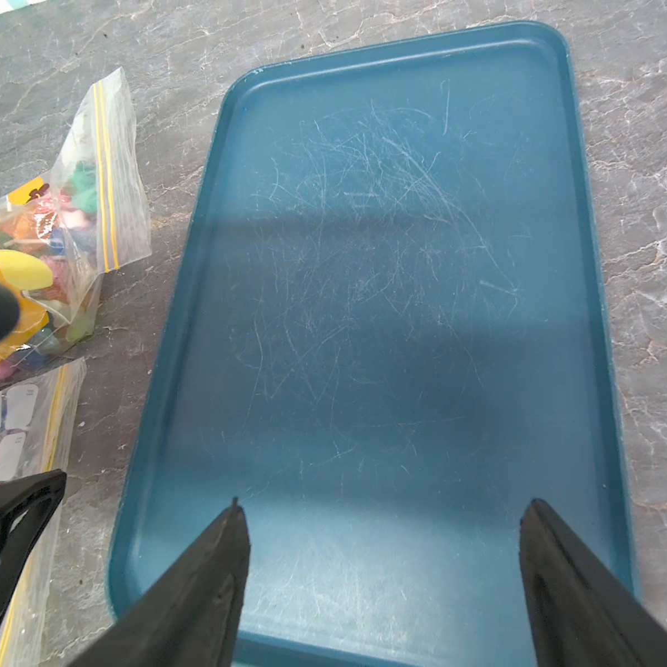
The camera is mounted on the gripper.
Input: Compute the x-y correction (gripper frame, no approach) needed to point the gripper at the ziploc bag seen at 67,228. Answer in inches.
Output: 8.1 to the left, then 1.2 up
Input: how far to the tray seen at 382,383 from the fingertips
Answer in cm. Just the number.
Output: 12.7
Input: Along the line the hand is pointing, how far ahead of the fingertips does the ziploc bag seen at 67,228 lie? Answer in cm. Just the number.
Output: 18.0
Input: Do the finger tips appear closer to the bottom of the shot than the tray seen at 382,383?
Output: yes
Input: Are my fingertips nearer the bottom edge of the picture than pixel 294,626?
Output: no
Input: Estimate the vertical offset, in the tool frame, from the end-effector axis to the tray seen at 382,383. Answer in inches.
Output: 1.6 down
